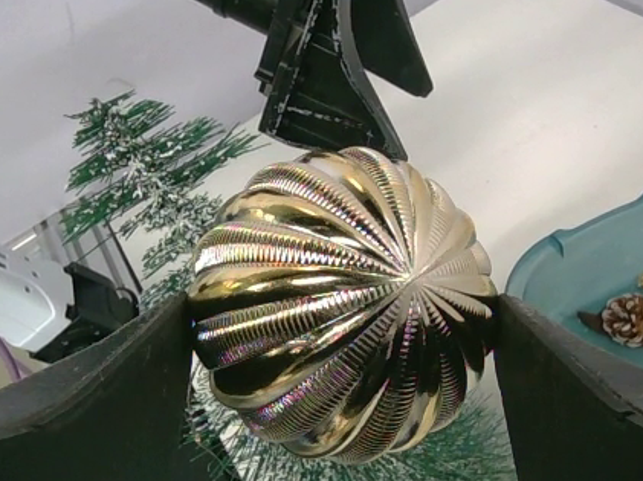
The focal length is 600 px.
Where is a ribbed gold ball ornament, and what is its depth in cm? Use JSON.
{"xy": [344, 293], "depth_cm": 12.4}
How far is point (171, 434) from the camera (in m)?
0.125
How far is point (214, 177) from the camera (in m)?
0.769
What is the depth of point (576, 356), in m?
0.100
